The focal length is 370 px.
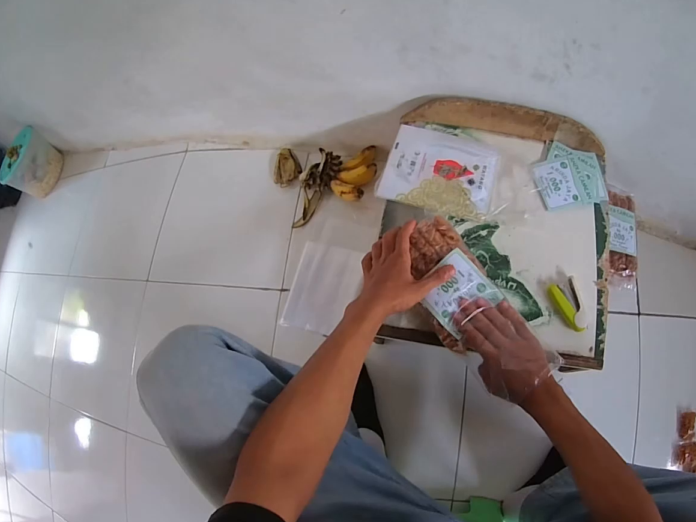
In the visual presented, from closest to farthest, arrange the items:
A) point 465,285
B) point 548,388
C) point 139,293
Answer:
point 548,388, point 465,285, point 139,293

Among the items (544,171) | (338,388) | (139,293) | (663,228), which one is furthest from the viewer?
(139,293)

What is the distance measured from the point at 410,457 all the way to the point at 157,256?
0.791 metres

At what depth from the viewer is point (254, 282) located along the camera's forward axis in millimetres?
807

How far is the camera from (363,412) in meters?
0.599

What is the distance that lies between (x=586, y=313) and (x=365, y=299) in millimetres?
351

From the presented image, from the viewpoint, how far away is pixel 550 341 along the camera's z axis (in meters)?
0.500

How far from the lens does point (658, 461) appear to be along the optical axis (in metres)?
0.487

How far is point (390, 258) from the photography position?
0.515 m

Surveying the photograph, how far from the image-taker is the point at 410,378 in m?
0.676

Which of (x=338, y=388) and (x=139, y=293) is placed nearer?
(x=338, y=388)

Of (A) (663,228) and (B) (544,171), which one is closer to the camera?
(B) (544,171)

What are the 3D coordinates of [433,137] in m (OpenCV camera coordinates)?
(0.149, -0.224, 0.623)

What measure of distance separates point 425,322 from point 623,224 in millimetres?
468

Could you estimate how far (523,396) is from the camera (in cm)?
41.4

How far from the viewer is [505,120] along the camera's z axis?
1.928ft

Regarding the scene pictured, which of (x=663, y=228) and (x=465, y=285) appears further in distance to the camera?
(x=663, y=228)

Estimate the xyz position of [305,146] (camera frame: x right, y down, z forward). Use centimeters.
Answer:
(-11.1, -29.2, 90.1)

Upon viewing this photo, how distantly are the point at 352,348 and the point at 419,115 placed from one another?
1.493 ft

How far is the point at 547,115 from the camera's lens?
21.10 inches

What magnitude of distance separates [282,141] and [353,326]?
65.2 cm

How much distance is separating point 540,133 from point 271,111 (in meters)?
0.590

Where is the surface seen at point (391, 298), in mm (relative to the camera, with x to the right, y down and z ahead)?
(55, 48, 466)
